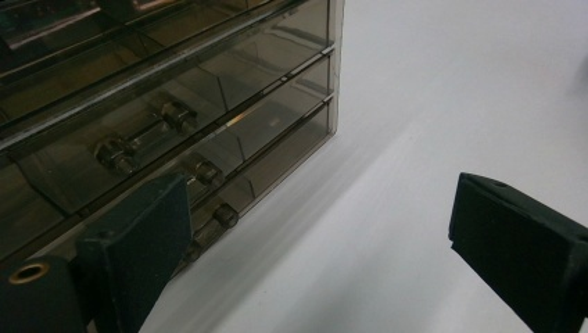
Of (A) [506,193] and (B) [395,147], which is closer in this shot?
(A) [506,193]

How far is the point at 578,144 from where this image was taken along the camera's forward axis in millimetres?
209

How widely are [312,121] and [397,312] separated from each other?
118mm

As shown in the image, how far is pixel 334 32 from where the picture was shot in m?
0.17

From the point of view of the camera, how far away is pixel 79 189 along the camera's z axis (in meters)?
0.10

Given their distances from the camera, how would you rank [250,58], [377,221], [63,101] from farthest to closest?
[377,221] > [250,58] > [63,101]

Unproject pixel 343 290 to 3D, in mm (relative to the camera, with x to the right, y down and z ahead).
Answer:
(25, 64, 155)

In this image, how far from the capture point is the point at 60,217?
10.2cm

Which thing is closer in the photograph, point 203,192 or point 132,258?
point 132,258

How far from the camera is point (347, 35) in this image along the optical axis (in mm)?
330

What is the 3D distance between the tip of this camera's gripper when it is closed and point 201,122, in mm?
57

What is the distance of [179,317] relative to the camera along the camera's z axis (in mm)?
150

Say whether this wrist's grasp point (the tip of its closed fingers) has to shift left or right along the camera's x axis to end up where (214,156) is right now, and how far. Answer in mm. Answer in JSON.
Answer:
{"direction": "left", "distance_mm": 47}

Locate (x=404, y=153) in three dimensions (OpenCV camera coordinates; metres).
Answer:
(0.078, -0.009, 0.213)

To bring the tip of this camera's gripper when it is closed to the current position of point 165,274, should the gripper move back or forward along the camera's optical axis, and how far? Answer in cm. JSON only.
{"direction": "back", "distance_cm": 3.5}

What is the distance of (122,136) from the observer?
4.09 inches

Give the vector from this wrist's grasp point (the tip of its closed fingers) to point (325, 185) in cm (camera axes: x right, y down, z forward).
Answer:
(1.1, 0.5, 8.5)

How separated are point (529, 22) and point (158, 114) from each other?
395mm

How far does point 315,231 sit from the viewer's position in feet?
0.58

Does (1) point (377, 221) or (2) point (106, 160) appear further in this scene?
(1) point (377, 221)

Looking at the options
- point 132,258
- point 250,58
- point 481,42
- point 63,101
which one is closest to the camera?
point 132,258

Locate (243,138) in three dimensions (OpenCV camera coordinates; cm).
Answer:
(-2.6, -1.4, 15.2)

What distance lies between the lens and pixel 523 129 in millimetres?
221

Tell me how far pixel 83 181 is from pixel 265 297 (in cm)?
10.0

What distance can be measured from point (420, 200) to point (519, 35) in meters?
0.25

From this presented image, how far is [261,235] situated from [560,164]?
20.3 centimetres

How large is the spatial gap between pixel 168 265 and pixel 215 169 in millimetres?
61
